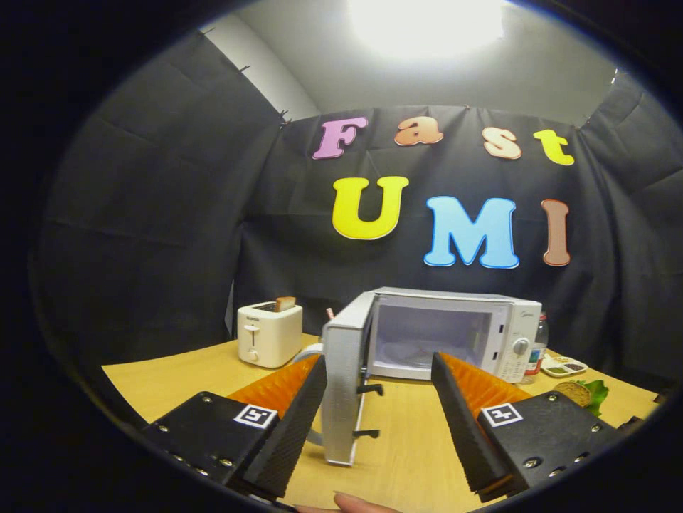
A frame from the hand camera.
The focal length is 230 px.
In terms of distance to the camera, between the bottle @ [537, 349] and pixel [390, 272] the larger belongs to pixel [390, 272].
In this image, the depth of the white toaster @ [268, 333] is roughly 0.513 metres.
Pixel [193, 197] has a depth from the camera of 0.763 metres.
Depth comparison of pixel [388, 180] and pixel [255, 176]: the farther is pixel [255, 176].
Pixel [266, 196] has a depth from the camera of 1.039 metres.
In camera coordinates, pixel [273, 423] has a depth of 0.065 metres.
